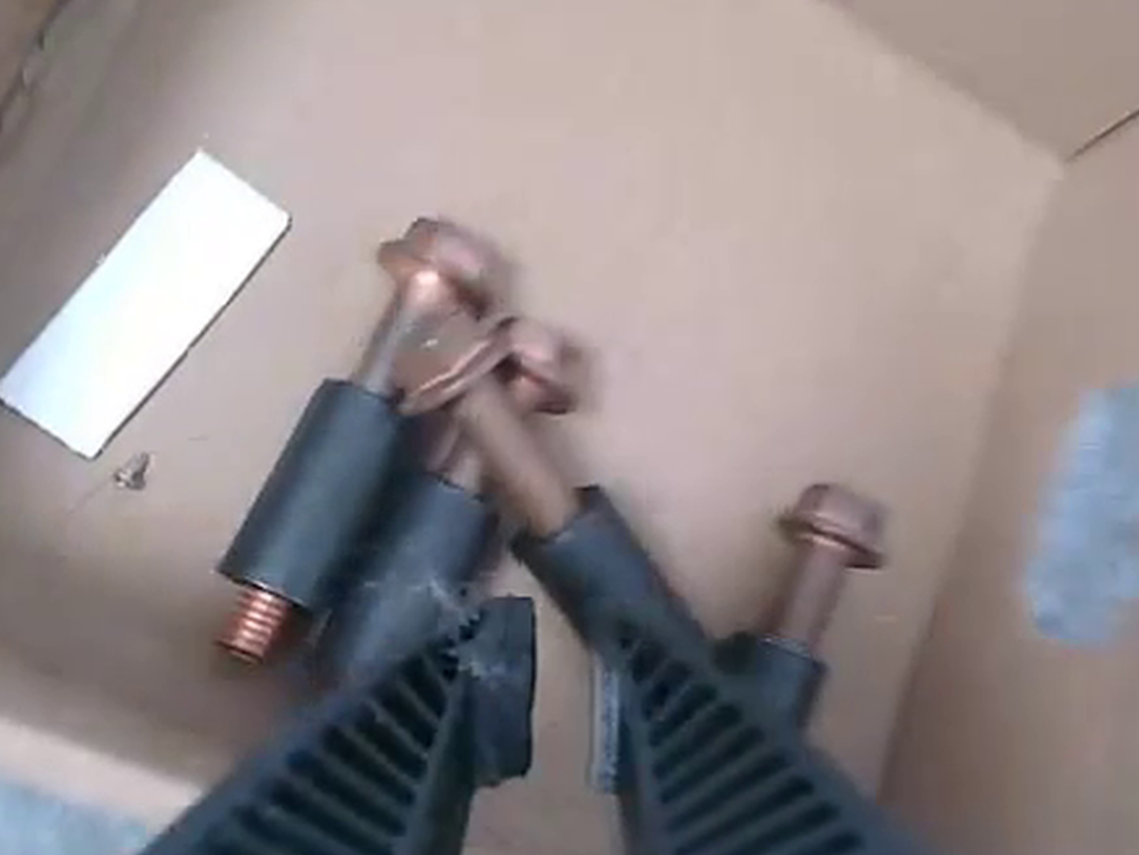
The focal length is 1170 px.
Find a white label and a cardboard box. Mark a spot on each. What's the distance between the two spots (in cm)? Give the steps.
White label: at (144, 303), depth ≈ 18.6 cm
Cardboard box: at (1127, 170), depth ≈ 24.0 cm
Difference across the image ≈ 18.1 cm
Depth difference = 24.0 - 18.6 = 5.4 cm
Distance = √(difference across the image² + depth difference²) = √(18.1² + 5.4²) = 18.9 cm
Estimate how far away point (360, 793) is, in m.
0.098
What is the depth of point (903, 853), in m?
0.091
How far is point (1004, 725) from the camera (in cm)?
20.4
